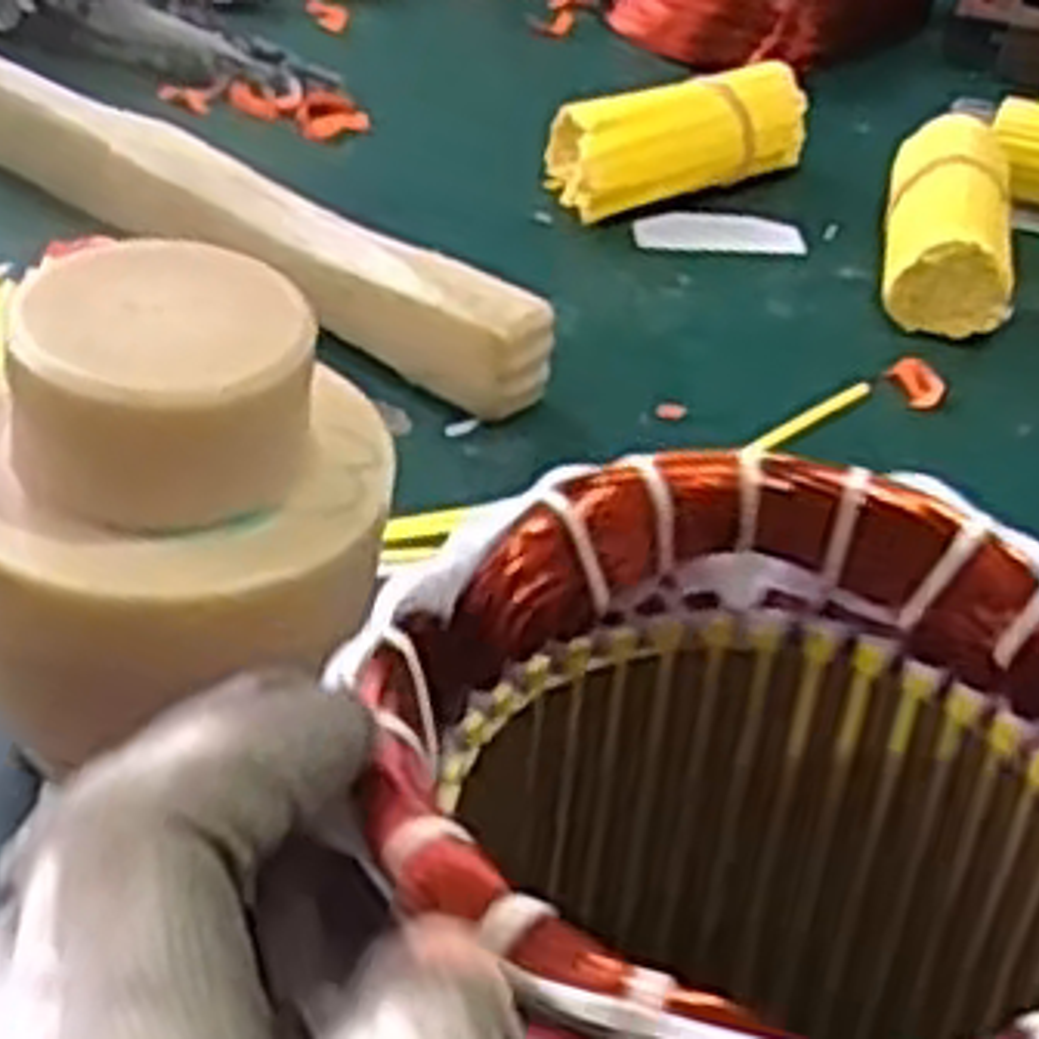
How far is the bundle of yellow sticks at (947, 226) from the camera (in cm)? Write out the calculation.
Edges: (948, 112), (947, 339)
Actual size ≈ 9.1 cm
Size in the image = sqrt((948 - 947)^2 + (339 - 112)^2) = 227 px
Focal length ≈ 1820 px
Depth = focal length * actual size / size in the image = 1820 * 9.1 / 227 = 73.0 cm
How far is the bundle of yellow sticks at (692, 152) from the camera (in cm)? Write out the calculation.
Edges: (543, 172), (808, 106)
Actual size ≈ 11.5 cm
Size in the image = sqrt((808 - 543)^2 + (172 - 106)^2) = 273 px
Depth = focal length * actual size / size in the image = 1820 * 11.5 / 273 = 76.7 cm
